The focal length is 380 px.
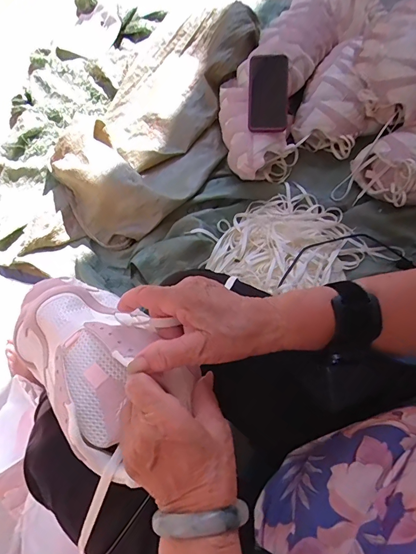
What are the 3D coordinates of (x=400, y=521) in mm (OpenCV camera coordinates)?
(112, 143, 226)

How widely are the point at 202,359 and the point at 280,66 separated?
0.697 m

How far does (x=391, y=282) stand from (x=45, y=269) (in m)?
0.717

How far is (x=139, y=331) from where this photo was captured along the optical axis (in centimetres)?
33.6

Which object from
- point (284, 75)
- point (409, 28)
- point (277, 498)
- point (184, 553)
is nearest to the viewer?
point (184, 553)

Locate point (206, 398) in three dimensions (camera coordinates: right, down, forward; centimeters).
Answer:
(-0.1, 9.7, 30.2)

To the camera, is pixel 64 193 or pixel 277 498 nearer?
pixel 277 498

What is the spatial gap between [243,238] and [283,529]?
0.566 m

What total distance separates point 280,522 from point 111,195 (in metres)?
0.652

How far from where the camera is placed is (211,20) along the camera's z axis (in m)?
0.931

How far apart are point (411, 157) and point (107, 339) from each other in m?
0.749

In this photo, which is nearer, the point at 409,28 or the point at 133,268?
the point at 133,268

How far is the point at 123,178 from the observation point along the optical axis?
0.773m

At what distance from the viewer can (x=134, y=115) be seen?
0.927m

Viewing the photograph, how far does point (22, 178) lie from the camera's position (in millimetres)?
896

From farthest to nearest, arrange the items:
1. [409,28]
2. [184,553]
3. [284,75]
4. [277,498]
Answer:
[409,28]
[284,75]
[277,498]
[184,553]

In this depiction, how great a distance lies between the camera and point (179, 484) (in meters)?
0.253

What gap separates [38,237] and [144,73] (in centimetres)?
48.6

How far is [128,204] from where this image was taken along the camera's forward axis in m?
0.793

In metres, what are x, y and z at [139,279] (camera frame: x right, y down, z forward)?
(-0.149, 0.005, 0.804)

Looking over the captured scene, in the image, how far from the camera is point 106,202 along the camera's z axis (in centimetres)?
79.4

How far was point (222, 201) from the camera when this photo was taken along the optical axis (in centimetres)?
86.1
